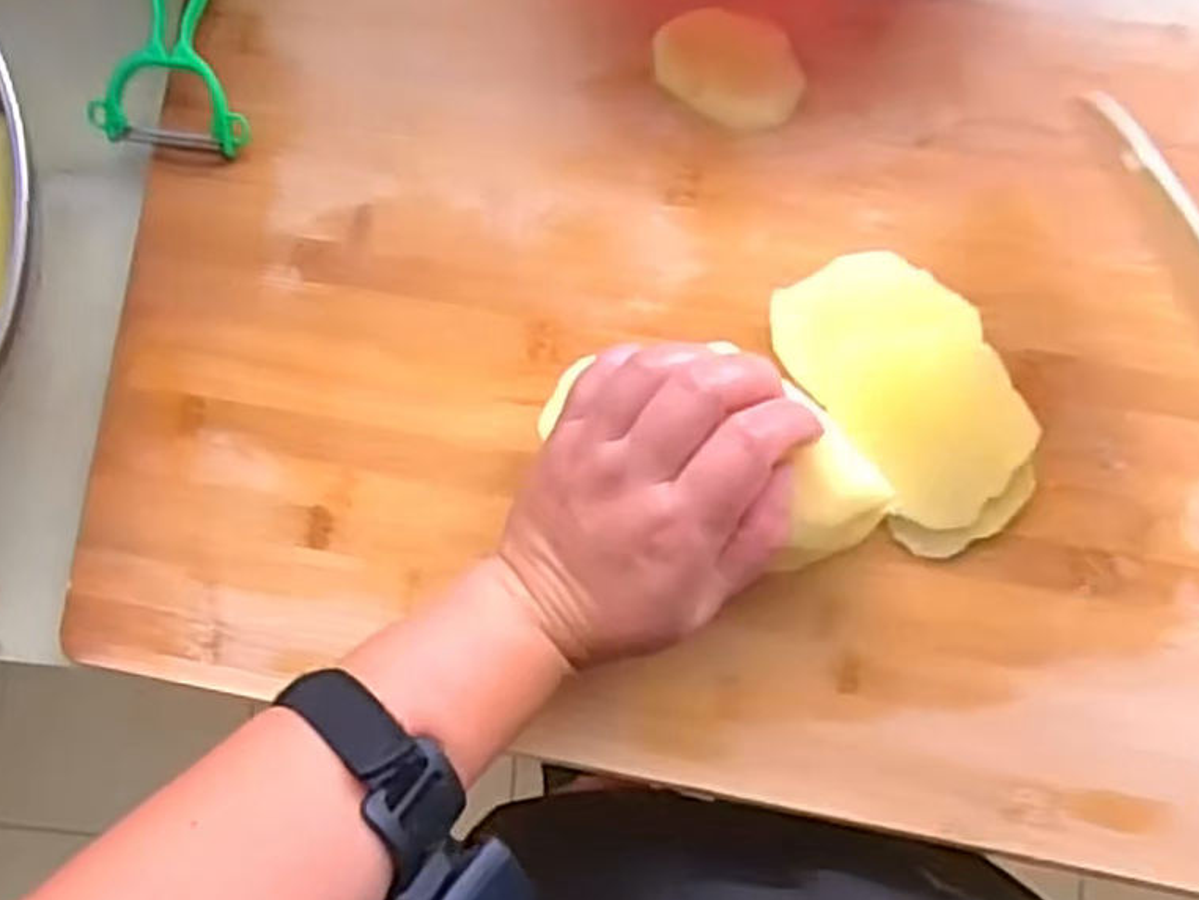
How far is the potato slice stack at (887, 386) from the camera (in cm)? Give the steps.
Endpoints: (829, 261), (1004, 526)
Physical size ≈ 12.4 cm
Size in the image = √((1004 - 829)² + (526 - 261)²) = 318 px
Focal length ≈ 1120 px
Depth = focal length × physical size / size in the image = 1120 × 12.4 / 318 = 43.7 cm
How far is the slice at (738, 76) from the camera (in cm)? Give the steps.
Endpoints: (651, 71), (804, 71)
Physical size ≈ 6.4 cm
Size in the image = 804 - 651 = 153 px
Depth = focal length × physical size / size in the image = 1120 × 6.4 / 153 = 46.8 cm
